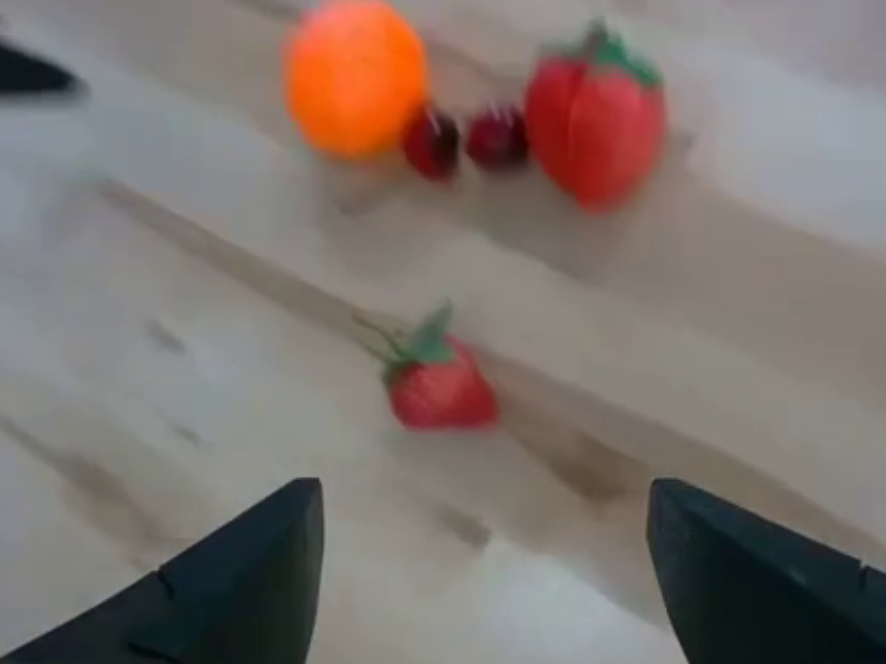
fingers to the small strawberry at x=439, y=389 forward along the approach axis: 11 centimeters
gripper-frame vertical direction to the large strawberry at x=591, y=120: Up
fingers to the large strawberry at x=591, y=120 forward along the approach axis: 12 centimeters
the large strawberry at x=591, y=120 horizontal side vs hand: Right
